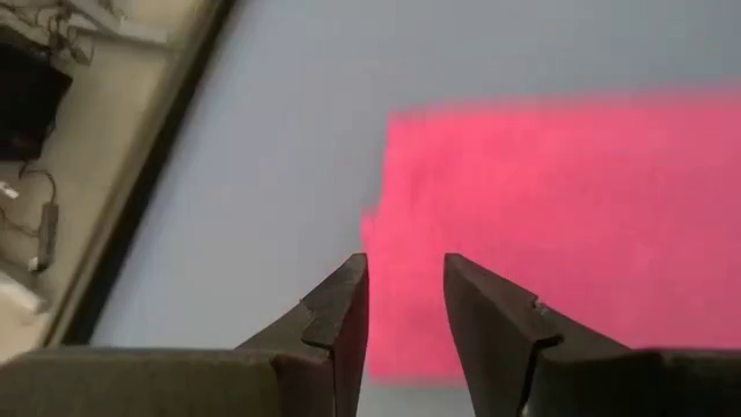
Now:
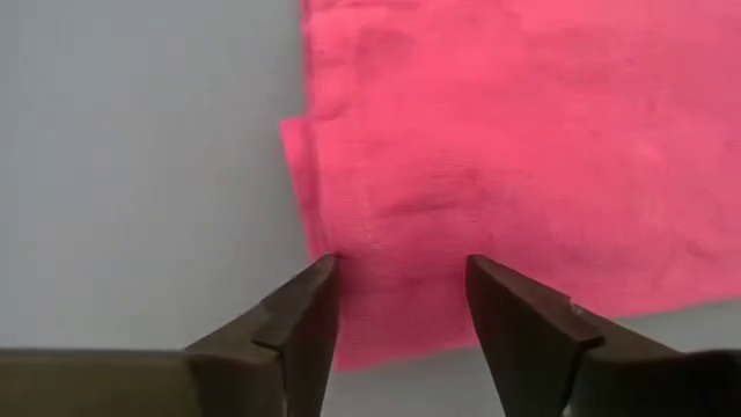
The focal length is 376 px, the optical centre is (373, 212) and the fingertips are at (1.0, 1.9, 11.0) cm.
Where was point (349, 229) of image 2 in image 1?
[384, 277]
